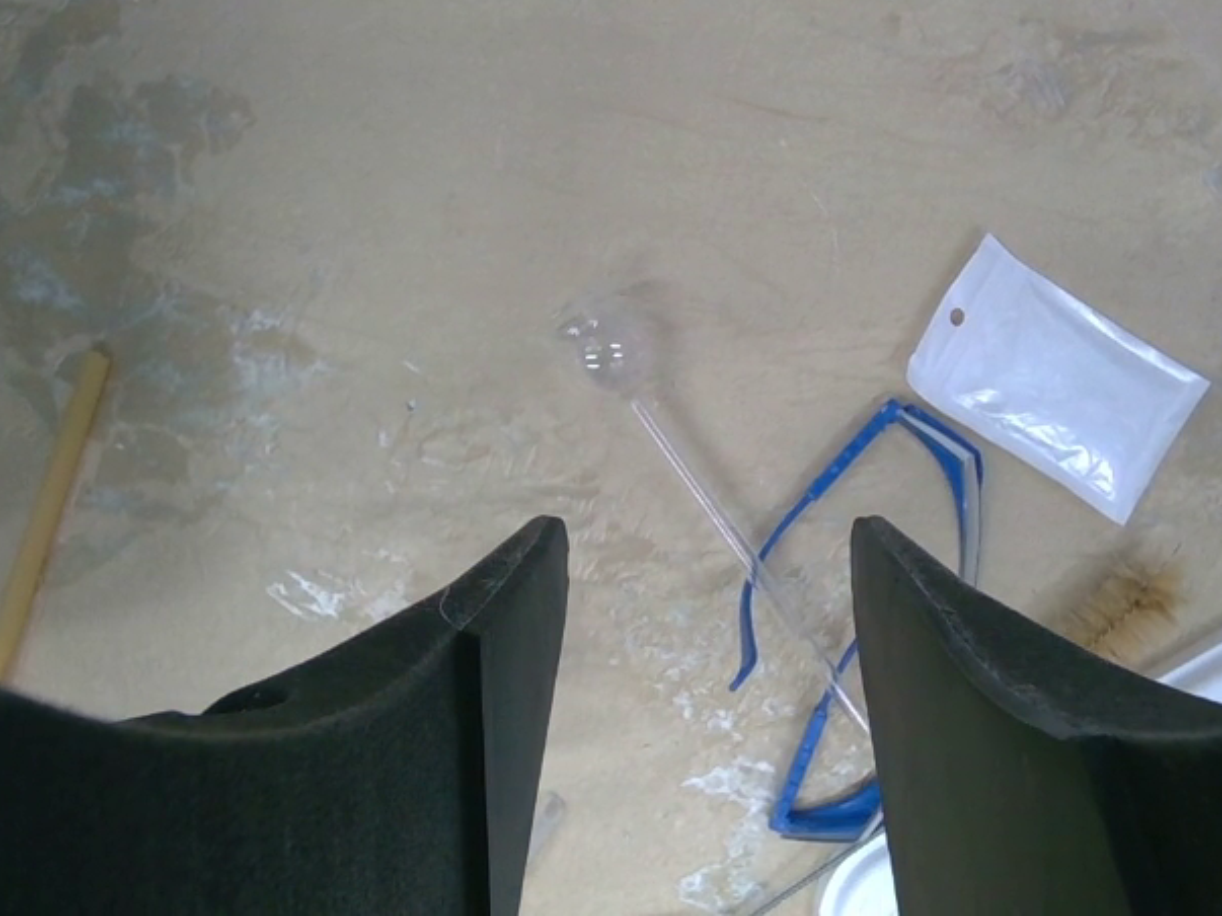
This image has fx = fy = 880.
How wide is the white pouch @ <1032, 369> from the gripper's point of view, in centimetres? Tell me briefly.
To fit around the white pouch @ <1032, 369>, the fingers should spread 5.7 centimetres.
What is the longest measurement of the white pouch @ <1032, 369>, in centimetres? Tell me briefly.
Lengthwise, the white pouch @ <1032, 369> comes in at around 9.5 centimetres.
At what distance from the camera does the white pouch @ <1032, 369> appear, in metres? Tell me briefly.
From where the picture was taken, the white pouch @ <1032, 369> is about 0.306 metres away.
